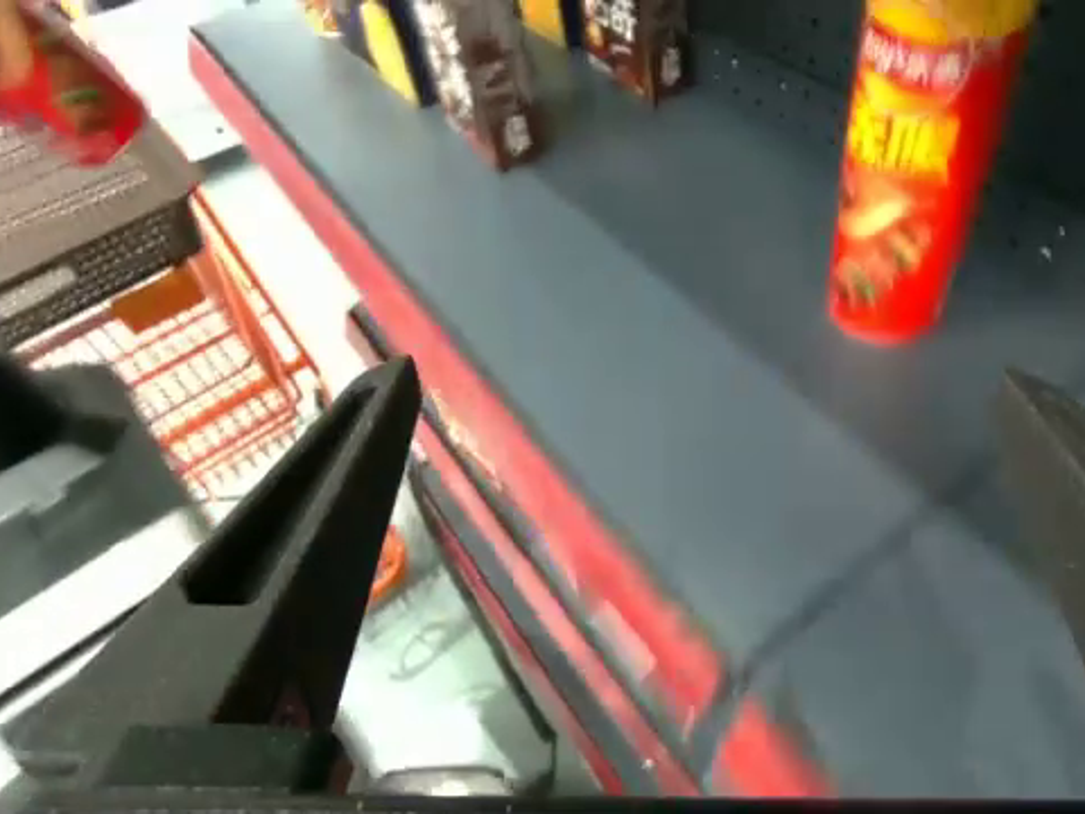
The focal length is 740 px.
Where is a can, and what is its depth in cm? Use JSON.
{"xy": [941, 46], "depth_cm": 29.6}
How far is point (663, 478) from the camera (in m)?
0.37
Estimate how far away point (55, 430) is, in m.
0.51
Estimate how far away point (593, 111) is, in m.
0.56
